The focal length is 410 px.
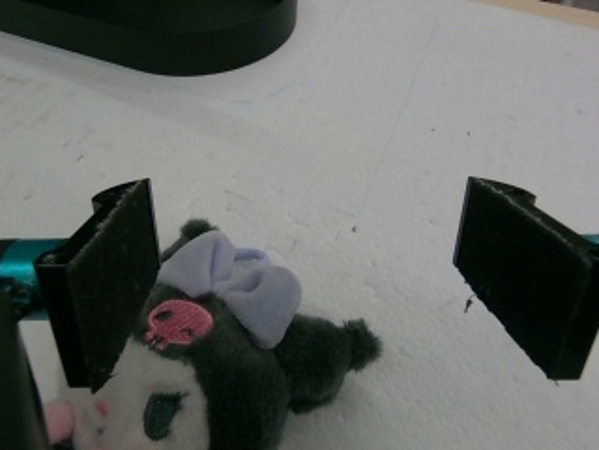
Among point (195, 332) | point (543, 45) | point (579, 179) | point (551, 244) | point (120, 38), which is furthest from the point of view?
point (543, 45)

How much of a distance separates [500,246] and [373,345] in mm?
58

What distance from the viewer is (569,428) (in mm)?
146

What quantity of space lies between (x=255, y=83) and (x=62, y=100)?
0.118 m

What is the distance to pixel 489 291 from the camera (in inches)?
3.94

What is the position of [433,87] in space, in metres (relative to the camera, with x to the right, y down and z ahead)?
(0.084, -0.087, 0.262)

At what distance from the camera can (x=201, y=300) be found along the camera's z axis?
0.117 meters

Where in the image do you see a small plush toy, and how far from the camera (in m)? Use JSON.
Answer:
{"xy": [229, 375], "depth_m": 0.100}

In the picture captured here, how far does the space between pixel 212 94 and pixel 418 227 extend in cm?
14.6

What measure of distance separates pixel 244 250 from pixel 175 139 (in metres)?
0.085

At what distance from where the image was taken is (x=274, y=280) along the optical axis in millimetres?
122

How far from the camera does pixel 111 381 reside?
0.318 feet

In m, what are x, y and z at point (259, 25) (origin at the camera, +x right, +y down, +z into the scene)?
(-0.025, -0.125, 0.252)

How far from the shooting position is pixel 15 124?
0.223 meters

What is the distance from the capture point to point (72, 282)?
68 mm

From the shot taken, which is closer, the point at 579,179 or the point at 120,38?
the point at 579,179

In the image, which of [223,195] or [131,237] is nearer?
[131,237]

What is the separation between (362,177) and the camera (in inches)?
8.37
